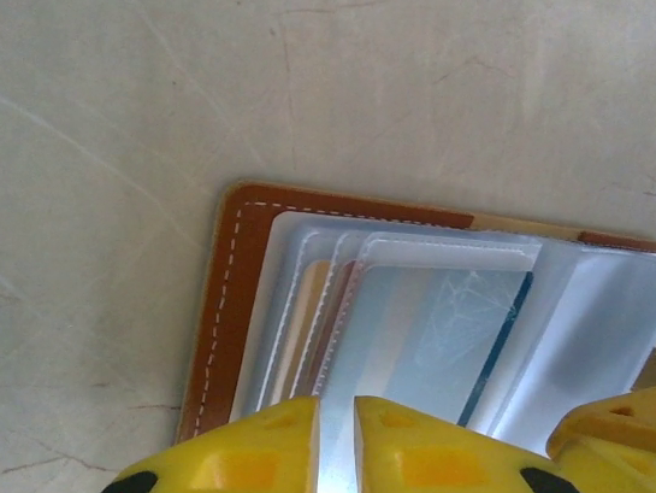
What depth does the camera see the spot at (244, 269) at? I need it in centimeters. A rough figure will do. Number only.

9

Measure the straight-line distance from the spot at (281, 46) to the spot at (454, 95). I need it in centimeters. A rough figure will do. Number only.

4

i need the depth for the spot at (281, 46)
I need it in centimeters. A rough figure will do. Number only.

8

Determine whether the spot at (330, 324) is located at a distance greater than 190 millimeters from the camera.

nope

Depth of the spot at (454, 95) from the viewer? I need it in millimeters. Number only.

96

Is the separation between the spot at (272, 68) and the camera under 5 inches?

yep

